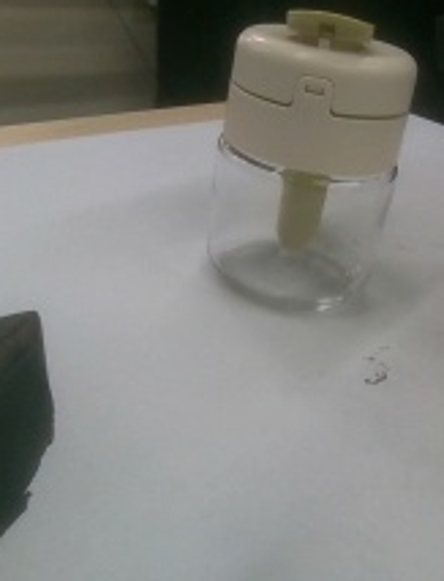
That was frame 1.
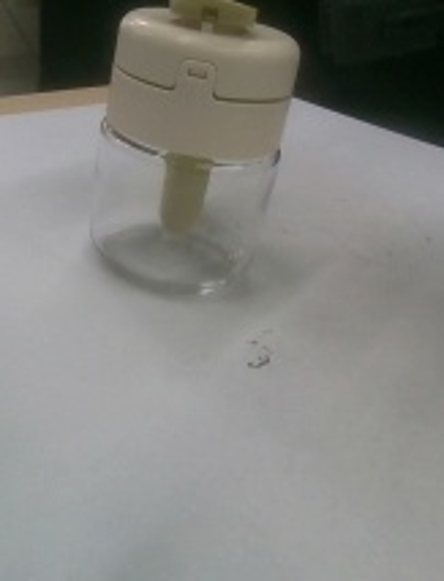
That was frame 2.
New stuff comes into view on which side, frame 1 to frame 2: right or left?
right
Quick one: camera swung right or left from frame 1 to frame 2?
right
